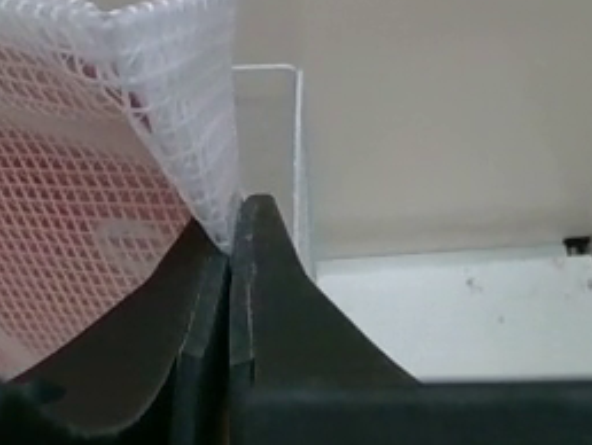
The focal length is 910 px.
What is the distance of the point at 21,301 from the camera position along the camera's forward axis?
18.2 cm

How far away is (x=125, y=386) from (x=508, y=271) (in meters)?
0.75

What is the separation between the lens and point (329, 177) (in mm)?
750

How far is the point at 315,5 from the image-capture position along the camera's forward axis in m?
0.63

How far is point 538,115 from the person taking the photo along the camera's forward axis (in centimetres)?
71.0

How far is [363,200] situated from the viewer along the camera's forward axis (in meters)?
0.77

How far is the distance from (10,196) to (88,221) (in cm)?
1.6

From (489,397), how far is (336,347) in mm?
53

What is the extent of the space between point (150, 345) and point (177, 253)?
0.03 metres

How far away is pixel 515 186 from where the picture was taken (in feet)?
2.52

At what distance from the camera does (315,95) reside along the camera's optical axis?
2.254 ft

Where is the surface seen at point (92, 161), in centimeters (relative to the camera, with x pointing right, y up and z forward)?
(-3.3, 1.0, 14.8)

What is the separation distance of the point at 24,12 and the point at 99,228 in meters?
0.05

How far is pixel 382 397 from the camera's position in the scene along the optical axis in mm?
35

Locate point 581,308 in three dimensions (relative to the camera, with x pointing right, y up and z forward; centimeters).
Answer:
(23.5, -6.9, 76.8)

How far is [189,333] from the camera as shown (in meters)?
0.09

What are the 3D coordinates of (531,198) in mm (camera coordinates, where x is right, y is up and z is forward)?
(199, 22, 777)

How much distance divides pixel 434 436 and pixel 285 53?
25.11 inches
